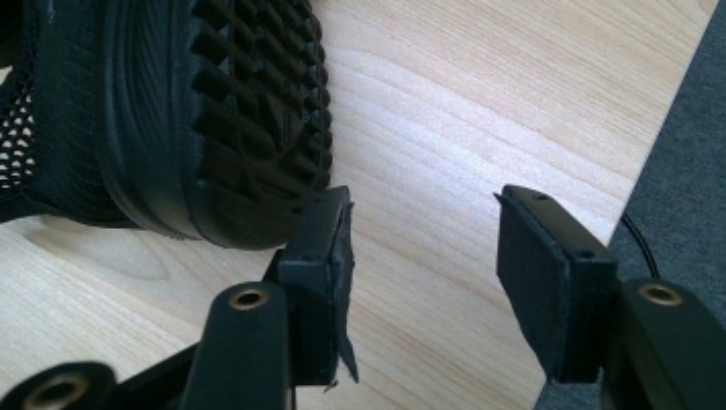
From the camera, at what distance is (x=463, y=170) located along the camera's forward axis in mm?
182

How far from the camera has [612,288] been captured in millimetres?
70

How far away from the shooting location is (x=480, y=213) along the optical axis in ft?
0.579

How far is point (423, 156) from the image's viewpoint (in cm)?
18.5

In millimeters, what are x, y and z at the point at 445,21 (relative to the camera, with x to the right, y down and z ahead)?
(39, -86, 203)

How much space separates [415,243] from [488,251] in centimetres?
2.9

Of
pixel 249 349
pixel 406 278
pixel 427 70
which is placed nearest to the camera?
pixel 249 349

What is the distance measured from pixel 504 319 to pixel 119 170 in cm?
13.6

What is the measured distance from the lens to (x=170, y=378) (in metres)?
0.067

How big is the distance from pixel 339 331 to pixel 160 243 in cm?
12.7

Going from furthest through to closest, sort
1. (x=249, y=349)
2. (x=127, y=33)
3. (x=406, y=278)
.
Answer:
(x=406, y=278) > (x=127, y=33) > (x=249, y=349)

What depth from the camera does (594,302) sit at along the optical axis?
0.231 ft

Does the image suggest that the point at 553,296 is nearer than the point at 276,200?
Yes

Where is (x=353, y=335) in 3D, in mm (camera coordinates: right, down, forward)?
(-3, 49, 167)

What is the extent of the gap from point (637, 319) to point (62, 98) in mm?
152

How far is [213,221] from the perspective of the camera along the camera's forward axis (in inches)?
4.68

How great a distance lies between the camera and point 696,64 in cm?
90.2

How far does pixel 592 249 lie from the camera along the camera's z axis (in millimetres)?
72

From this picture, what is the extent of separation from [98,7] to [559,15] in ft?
0.609

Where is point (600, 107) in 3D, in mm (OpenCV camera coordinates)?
(104, -43, 186)

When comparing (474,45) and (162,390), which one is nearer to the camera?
(162,390)

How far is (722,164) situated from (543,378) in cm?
95.5

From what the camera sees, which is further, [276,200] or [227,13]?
[276,200]
